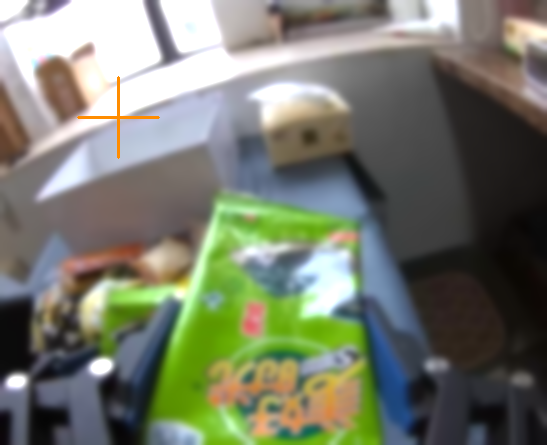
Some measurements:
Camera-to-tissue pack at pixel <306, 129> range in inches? 18 inches
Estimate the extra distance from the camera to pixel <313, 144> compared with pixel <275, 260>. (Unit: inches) 13 inches
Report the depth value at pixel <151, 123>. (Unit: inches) 20 inches
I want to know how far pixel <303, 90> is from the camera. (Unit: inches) 17 inches
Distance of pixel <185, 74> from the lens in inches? 28 inches
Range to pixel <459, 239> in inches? 33 inches
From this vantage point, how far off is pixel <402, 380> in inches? 3 inches
